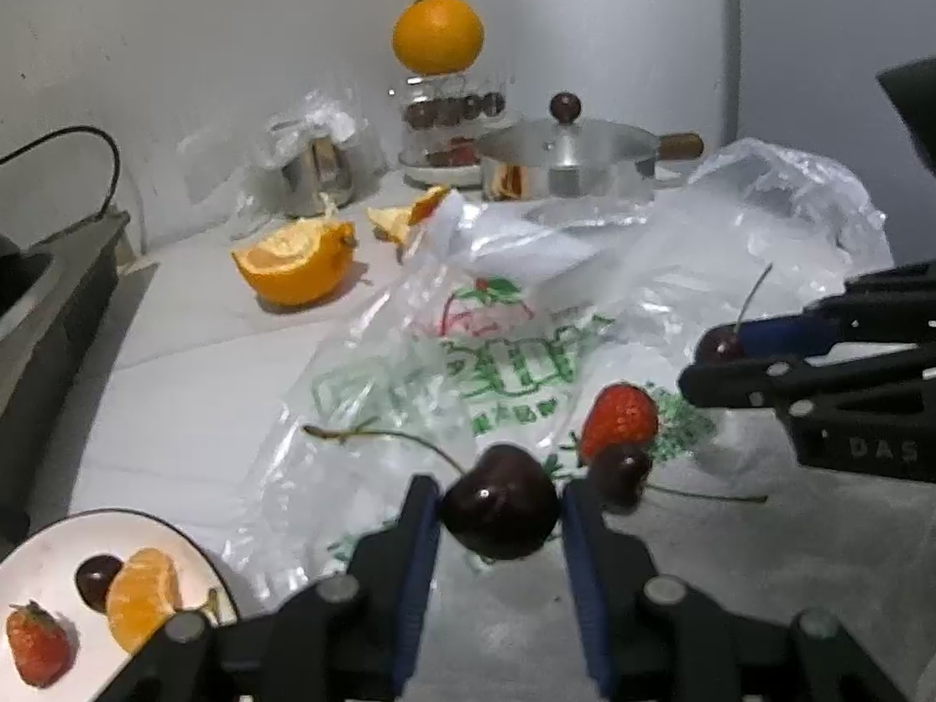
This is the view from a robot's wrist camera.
<question>Would the dark cherry at [502, 510] make it through a 10 millimetres-wide passage? Return a boolean.</question>
<answer>False</answer>
<question>Please tell me the depth of the dark cherry at [502, 510] as seen from the camera. Report lengths in mm.</question>
<answer>114 millimetres</answer>
